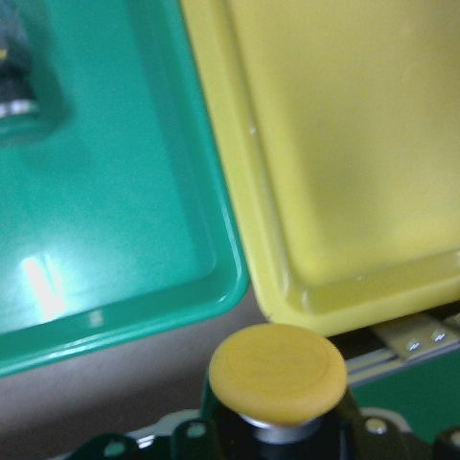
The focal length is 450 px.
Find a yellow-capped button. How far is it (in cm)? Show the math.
Pixel: (279, 374)
Edge pixels: (213, 356), (344, 392)
Span in the image = sqrt((344 - 213)^2 + (392 - 356)^2) = 136 px
Real span: about 3.7 cm
Depth = focal length * real span / span in the image = 450 * 3.7 / 136 = 12.2 cm
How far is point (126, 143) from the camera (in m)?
0.280
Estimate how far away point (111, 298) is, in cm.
29.3
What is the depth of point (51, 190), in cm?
28.2
